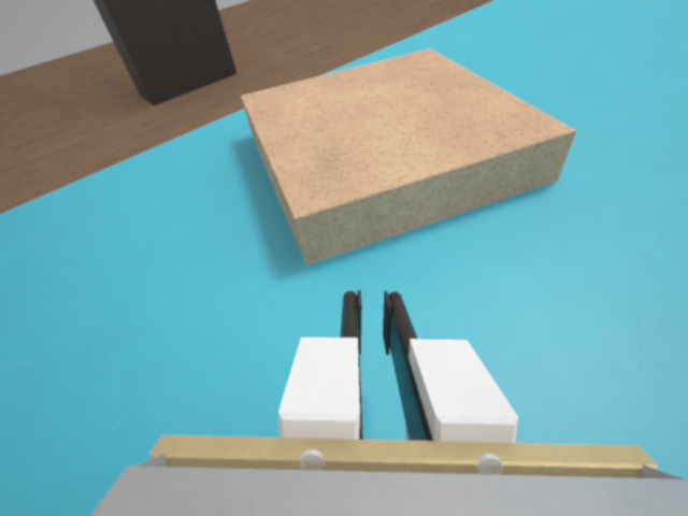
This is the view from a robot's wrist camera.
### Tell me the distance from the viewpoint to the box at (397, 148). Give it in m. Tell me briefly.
Roughly 0.283 m.

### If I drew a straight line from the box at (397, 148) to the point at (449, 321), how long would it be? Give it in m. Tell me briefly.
roughly 0.136 m

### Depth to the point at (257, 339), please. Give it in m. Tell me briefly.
0.233 m, roughly.

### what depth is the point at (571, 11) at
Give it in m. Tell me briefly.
Estimated at 0.597 m.

